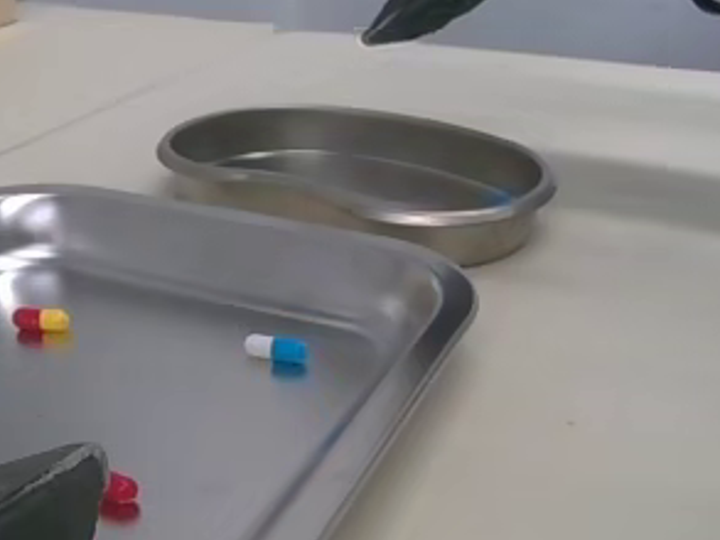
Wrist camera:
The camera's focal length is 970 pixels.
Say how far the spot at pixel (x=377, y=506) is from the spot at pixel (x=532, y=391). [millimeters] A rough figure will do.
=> 74
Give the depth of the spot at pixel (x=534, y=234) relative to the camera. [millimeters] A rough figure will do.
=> 402
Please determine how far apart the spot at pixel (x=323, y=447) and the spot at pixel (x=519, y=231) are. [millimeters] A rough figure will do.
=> 150
